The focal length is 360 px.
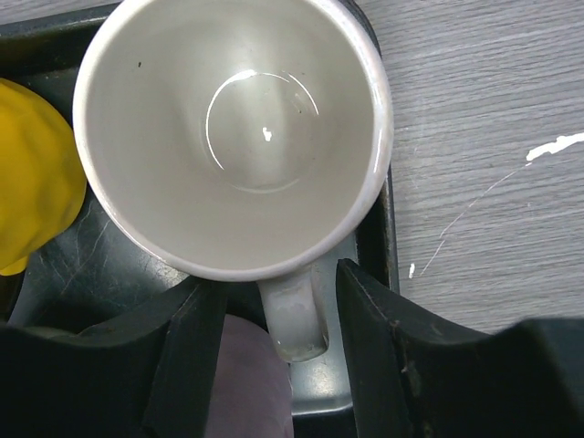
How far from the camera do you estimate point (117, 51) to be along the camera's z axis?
0.097 m

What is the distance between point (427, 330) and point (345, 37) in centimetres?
7.4

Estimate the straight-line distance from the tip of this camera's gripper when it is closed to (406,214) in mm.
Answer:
73

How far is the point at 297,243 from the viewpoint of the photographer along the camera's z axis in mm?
110

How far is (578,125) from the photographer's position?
0.542 ft

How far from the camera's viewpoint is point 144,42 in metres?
0.102

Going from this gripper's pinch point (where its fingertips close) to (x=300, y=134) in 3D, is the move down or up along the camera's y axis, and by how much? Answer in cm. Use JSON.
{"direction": "up", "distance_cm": 5.5}

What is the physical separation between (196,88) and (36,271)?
142mm

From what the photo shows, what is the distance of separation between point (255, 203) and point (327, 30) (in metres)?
0.072

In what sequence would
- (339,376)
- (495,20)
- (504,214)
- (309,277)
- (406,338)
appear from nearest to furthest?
(406,338) < (309,277) < (495,20) < (504,214) < (339,376)

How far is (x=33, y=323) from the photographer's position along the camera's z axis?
20.4 cm

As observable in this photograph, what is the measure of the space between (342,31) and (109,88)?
67mm

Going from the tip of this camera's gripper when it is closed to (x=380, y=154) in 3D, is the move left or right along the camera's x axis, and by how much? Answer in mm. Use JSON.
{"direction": "right", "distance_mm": 27}

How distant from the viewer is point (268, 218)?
0.443 feet

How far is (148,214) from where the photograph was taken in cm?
11.4

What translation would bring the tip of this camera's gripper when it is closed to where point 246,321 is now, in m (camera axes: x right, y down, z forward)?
(-0.019, 0.035, 0.043)

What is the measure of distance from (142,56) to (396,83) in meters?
0.110

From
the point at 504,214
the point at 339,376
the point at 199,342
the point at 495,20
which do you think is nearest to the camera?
the point at 199,342

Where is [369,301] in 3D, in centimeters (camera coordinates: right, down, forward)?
(2.2, 2.1, 9.5)

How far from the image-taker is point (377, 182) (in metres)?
0.098

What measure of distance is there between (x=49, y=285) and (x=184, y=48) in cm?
15.7

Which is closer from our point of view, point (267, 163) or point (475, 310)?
point (267, 163)

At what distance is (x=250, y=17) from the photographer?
0.365 ft

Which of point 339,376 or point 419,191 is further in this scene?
point 339,376

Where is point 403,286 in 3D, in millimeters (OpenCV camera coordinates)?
(62, 34, 191)

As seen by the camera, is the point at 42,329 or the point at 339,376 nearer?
the point at 42,329

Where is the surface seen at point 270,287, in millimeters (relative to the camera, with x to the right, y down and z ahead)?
(-6, 22, 124)
